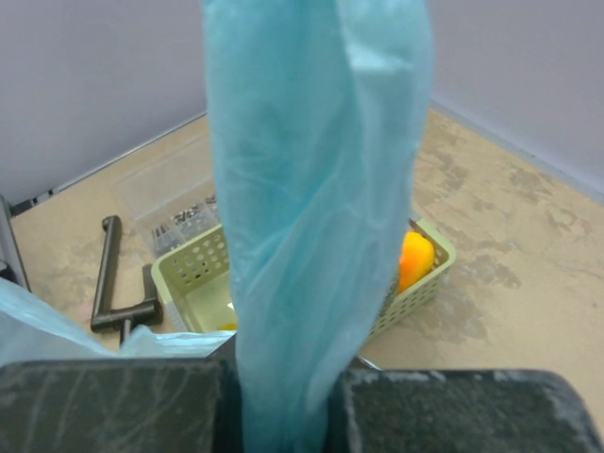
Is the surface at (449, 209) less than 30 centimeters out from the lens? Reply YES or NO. NO
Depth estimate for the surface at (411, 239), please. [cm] It's 43.7 centimeters away.
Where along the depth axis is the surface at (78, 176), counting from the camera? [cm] The depth is 78.3 centimeters.
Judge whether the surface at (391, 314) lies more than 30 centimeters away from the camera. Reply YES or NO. YES
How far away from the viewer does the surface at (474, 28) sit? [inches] About 24.3 inches.
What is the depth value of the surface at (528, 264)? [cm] Roughly 51.8 centimeters.
